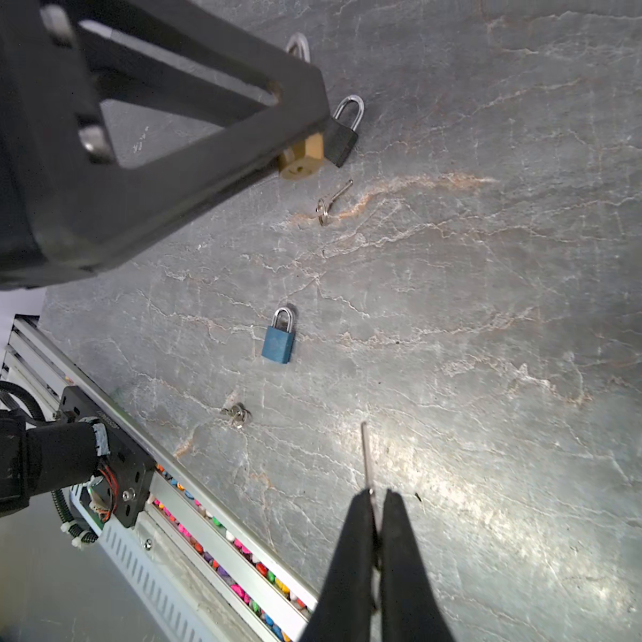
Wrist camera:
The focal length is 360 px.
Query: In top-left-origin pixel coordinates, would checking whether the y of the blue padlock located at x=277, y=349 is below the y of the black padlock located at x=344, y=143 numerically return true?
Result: No.
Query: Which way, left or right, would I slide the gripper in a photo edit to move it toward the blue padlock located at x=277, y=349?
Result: Left.
